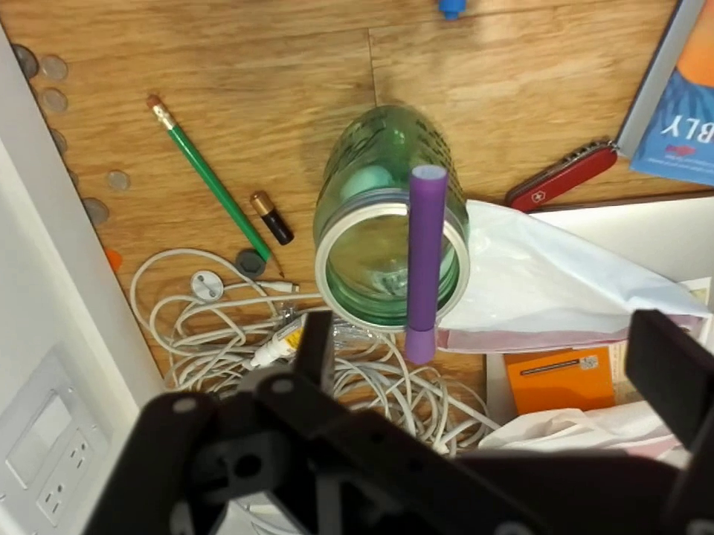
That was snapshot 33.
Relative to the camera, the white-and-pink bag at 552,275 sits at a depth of 0.46 meters.
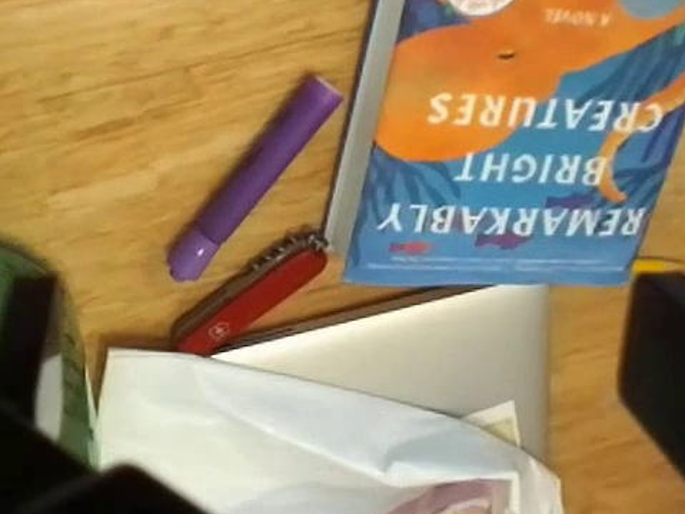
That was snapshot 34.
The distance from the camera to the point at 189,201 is 0.50 meters.
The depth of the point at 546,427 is 0.64 meters.
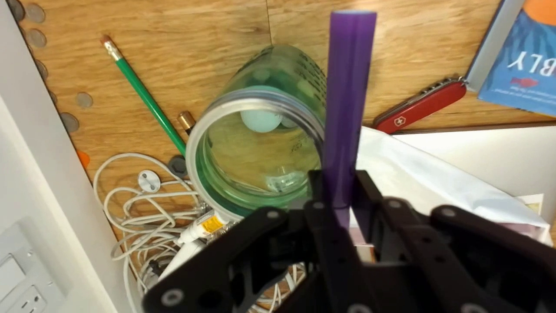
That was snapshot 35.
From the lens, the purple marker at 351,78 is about 0.13 meters away.
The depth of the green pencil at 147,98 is 0.34 meters.
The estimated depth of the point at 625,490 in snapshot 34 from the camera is 0.70 meters.
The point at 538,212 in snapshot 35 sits 0.35 meters from the camera.
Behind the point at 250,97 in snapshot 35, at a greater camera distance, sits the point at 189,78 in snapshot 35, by 0.17 meters.
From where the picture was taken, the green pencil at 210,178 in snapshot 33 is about 0.45 meters away.
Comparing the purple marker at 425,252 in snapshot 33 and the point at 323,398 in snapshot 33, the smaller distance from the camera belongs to the point at 323,398 in snapshot 33.
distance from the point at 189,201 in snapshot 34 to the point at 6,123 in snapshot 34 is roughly 0.10 meters
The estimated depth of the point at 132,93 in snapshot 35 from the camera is 0.35 meters.
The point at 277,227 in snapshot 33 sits 0.46 meters from the camera.
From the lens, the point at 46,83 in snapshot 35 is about 0.36 meters away.
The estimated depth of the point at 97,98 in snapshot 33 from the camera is 0.43 meters.
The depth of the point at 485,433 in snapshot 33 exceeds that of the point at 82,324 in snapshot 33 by 0.08 meters.
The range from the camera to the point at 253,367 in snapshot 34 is 0.55 meters.
